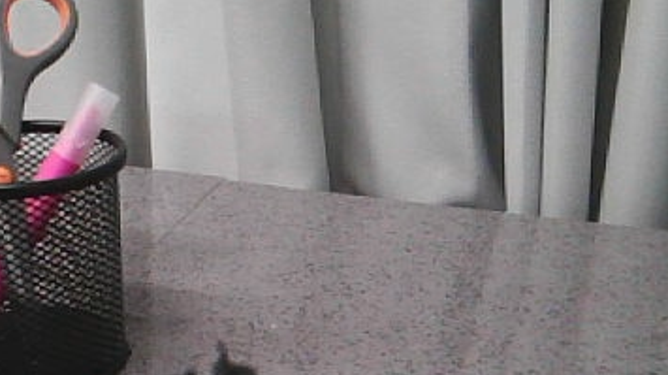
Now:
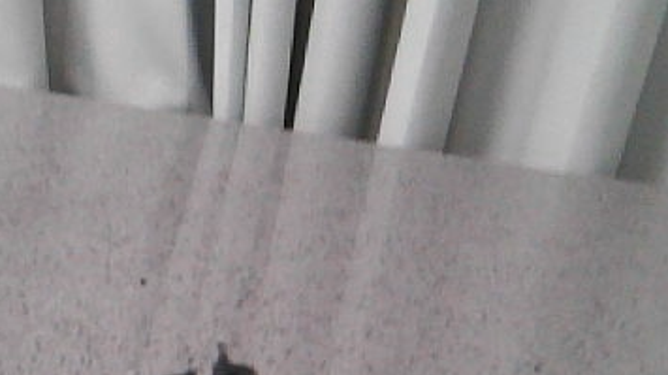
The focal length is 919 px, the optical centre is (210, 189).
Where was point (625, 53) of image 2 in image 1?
out of view
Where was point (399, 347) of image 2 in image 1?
out of view
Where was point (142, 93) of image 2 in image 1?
[425, 184]
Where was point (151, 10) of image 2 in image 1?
[433, 101]
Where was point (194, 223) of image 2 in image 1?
[503, 356]
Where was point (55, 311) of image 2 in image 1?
out of view
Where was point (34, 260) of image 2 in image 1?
out of view
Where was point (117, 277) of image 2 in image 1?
out of view
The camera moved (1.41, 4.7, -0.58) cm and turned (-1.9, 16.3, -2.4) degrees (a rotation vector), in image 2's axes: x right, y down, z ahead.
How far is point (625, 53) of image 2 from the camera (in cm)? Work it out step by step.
Same point in image 1: out of view, so can't triangulate
Estimated depth ≈ 60.1 cm
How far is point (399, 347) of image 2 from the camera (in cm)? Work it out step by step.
Same point in image 1: out of view, so can't triangulate
Estimated depth ≈ 35.1 cm
